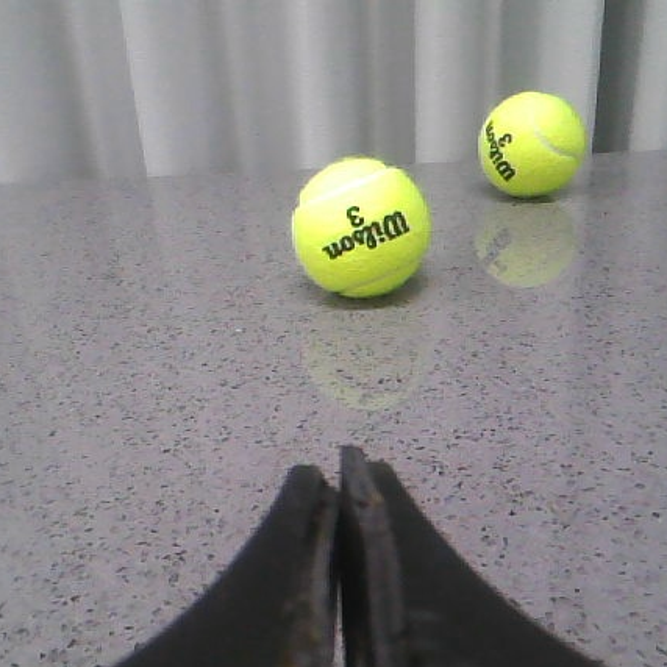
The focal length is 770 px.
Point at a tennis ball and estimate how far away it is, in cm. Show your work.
Pixel: (360, 217)
Opposite edges: (336, 293), (383, 164)
Size in the image = sqrt((383 - 336)^2 + (293 - 164)^2) = 137 px
Real size ≈ 6.2 cm
Depth = focal length * real size / size in the image = 770 * 6.2 / 137 = 34.8 cm
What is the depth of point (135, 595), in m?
0.20
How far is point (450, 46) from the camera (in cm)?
55.8
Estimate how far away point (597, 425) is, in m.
0.27
